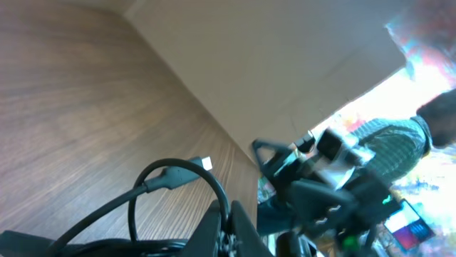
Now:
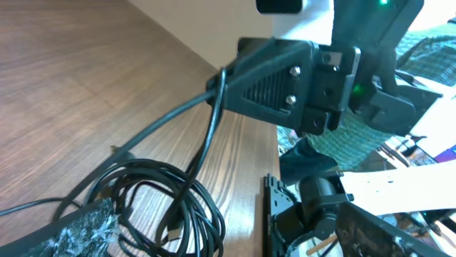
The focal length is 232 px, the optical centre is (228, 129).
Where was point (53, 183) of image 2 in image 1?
[68, 202]
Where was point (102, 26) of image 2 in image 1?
[124, 63]
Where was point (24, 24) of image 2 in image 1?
[65, 53]
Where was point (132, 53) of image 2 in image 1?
[146, 92]
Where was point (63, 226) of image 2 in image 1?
on the gripper
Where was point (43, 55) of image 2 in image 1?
[75, 82]
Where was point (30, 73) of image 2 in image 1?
[63, 97]
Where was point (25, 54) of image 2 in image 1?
[61, 80]
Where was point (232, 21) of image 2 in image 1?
[235, 80]
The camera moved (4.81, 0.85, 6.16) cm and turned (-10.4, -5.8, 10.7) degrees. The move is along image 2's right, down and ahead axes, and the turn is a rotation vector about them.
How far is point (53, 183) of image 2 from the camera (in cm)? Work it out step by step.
In image 1: (68, 202)
Lens distortion: small
Without the rotation = (68, 202) rotated by (10.4, 5.8, -10.7) degrees = (117, 178)
Parallax in x = 117 - 53 = 64 px
Pixels from centre = 117 - 228 = -111 px
Depth = (focal length · move right - pixels from centre · move ahead) / parallax = (232 · 4.81 - (-111) · 6.16) / 64 = (1115.92 - (-683.76)) / 64 = 1799.68 / 64 = 28.1 cm
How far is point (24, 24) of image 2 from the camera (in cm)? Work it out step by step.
In image 1: (65, 53)
Lens distortion: small
Without the rotation = (65, 53) rotated by (10.4, 5.8, -10.7) degrees = (74, 41)
Parallax in x = 74 - 24 = 50 px
Pixels from centre = 74 - 228 = -154 px
Depth = (focal length · move right - pixels from centre · move ahead) / parallax = (232 · 4.81 - (-154) · 6.16) / 50 = (1115.92 - (-948.64)) / 50 = 2064.56 / 50 = 41.3 cm
